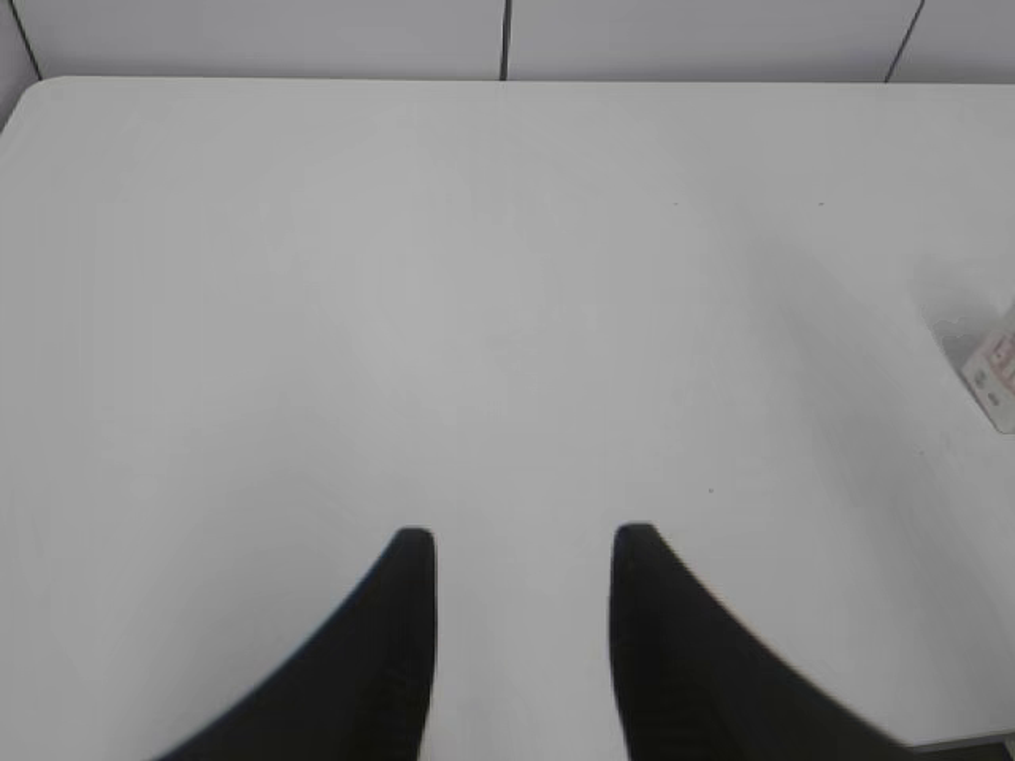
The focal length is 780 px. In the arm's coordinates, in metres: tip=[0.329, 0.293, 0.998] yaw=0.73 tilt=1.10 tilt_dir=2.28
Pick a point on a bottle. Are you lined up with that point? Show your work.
Bottle: pixel (999, 370)
Spot straight below the gripper: below the picture
Offset right in the picture ≈ 0.279 m
Offset up in the picture ≈ 0.237 m
Picture right, in the arm's axes = (cos(yaw), sin(yaw)) = (cos(0.73), sin(0.73)) = (0.745, 0.667)
Picture up, in the arm's axes = (-sin(yaw), cos(yaw)) = (-0.667, 0.745)
Move = offset right × picture right + offset up × picture up = 0.279 × (0.745, 0.667) + 0.237 × (-0.667, 0.745) = (0.050, 0.363) m
New position = tip + move = (0.329, 0.293) + (0.050, 0.363) = (0.379, 0.656) m
Length of the move = √(0.050² + 0.363²) = 0.366 m
Lined up (within 0.02 m)? 0.366 ≥ 0.02, so no
